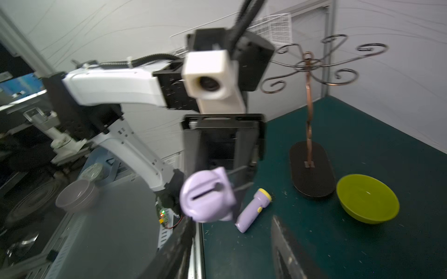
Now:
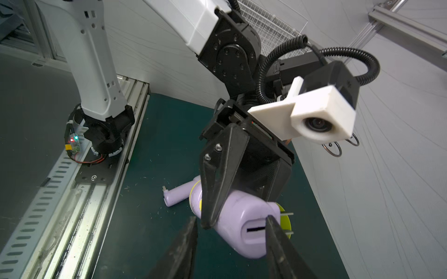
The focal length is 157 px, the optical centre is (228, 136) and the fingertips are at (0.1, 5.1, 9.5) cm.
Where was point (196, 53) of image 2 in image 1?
[165, 106]
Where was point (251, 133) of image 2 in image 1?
[201, 127]
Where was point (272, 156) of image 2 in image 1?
[234, 132]
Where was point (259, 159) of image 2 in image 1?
[231, 141]
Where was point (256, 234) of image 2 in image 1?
[204, 198]
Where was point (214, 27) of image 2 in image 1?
[158, 83]
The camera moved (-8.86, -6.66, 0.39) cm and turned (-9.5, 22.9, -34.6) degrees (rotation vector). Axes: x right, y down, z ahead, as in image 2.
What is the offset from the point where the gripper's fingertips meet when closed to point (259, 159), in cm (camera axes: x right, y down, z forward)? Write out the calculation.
Match in image 1: (231, 141)
Lens distortion: small
With the camera's turn undone = (231, 141) rotated by (9.5, -22.9, 34.6) degrees = (173, 97)
Parallax in x = 173 - 259 = -86 px
Pixels from centre = 173 - 228 = -55 px
Depth = (focal length * move right - pixels from centre * move ahead) / parallax = (157 * (-8.86) - (-55) * 0.39) / (-86) = (-1391.02 - (-21.45)) / (-86) = -1369.57 / (-86) = 15.9 cm
Right of the camera = (x - centre x) * depth / focal length = (259 - 228) * 15.9 / 157 = 3.1 cm
Down from the camera = (y - centre y) * depth / focal length = (159 - 136) * 15.9 / 157 = 2.3 cm
From the fingertips = (right, down, depth) - fingertips = (3.1, 2.3, 15.9) - (0.1, 5.1, 9.5) = (3.0, -2.8, 6.4) cm
Would the fingertips close on that exact spot? no
